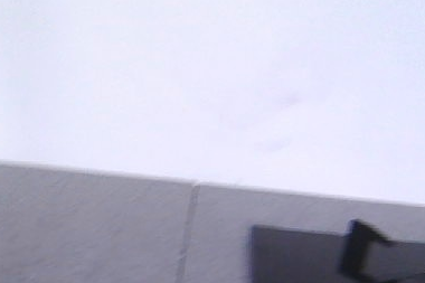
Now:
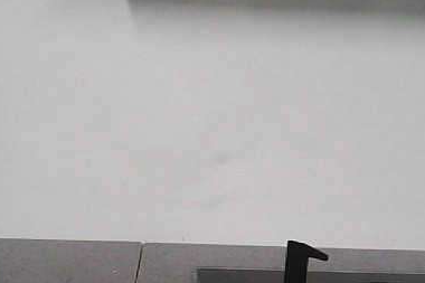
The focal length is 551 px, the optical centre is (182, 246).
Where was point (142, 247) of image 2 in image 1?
[195, 191]
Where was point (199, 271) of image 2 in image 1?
[254, 229]
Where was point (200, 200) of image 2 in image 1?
[260, 141]
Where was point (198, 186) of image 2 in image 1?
[259, 126]
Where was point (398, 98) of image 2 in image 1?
out of view
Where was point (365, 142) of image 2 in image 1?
out of view
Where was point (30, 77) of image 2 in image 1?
out of view
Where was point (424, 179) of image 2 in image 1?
out of view
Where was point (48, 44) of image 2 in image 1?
out of view
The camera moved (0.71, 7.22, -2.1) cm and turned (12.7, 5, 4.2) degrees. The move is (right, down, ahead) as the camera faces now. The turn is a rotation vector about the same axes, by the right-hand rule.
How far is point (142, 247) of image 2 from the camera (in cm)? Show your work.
Match in image 1: (195, 191)
Lens distortion: small
Corrected for the turn = (195, 191) rotated by (-12.7, -5, -4.2) degrees = (147, 315)
Disparity in y = 315 − 247 = 68 px
Pixels from centre = 315 − 246 = 69 px
Depth = (focal length × move down − pixels from centre × move ahead) / disparity = (551 × 7.22 − 69 × (-2.1)) / 68 = (3978.22 − (-144.9)) / 68 = 4123.12 / 68 = 60.6 cm
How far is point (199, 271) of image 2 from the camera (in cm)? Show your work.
Match in image 1: (254, 229)
Lens distortion: small
Corrected for the turn = (254, 229) rotated by (-12.7, -5, -4.2) degrees = (209, 349)
Disparity in y = 349 − 271 = 78 px
Pixels from centre = 349 − 246 = 103 px
Depth = (focal length × move down − pixels from centre × move ahead) / disparity = (551 × 7.22 − 103 × (-2.1)) / 78 = (3978.22 − (-216.3)) / 78 = 4194.52 / 78 = 53.8 cm
